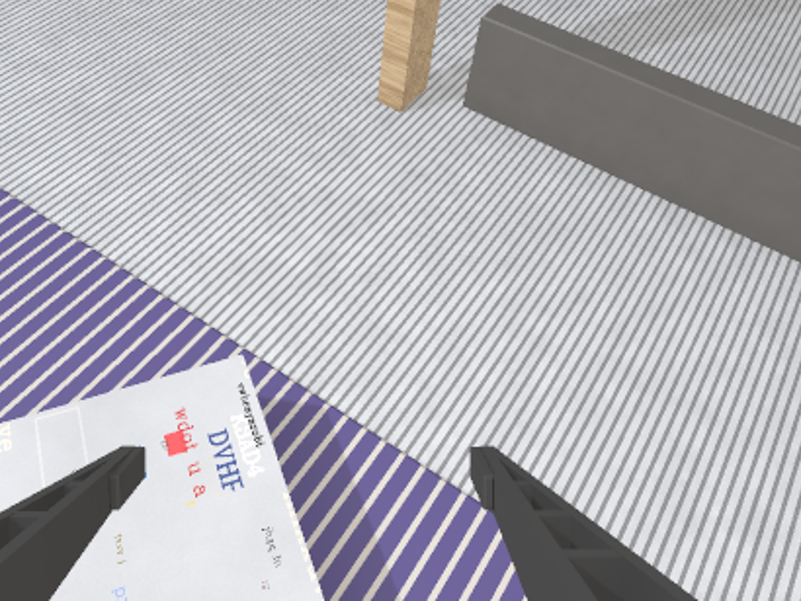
Query: Check the distance from my fingertips to the spot at pixel x=208, y=473.
Result: roughly 13.5 centimeters
Query: Camera view: the spot at pixel x=424, y=529 left or right of the gripper?
Result: Confirmed: right.
Query: Compute the up-down displacement of the spot at pixel x=424, y=529 from the gripper's pointing axis in the gripper's frame.
Result: Move 7.8 centimeters down.
